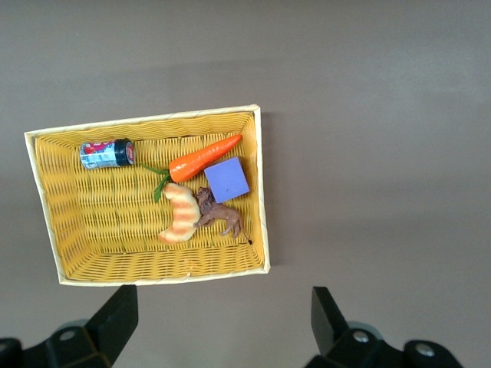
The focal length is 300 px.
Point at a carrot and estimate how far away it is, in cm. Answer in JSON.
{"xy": [188, 165], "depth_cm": 51.9}
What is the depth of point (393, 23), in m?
0.51
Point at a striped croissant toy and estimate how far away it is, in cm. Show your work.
Location: (186, 214)
Edge pixels: (178, 241), (183, 186)
Apparent size = √((183 - 178)² + (241 - 186)²) = 55 px
Actual size ≈ 10.2 cm
Distance from the camera = focal length × actual size / apparent size = 300 × 10.2 / 55 = 55.6 cm
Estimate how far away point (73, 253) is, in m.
0.56
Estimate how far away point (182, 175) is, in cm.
52.1
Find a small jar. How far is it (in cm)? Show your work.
Location: (116, 152)
Edge pixels: (80, 157), (133, 151)
Apparent size = √((133 - 80)² + (157 - 151)²) = 53 px
Actual size ≈ 8.7 cm
Distance from the camera = focal length × actual size / apparent size = 300 × 8.7 / 53 = 49.2 cm
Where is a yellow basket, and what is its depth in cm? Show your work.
Location: (104, 220)
Edge pixels: (44, 212), (263, 189)
Apparent size = √((263 - 44)² + (212 - 189)²) = 220 px
Actual size ≈ 38.5 cm
Distance from the camera = focal length × actual size / apparent size = 300 × 38.5 / 220 = 52.5 cm
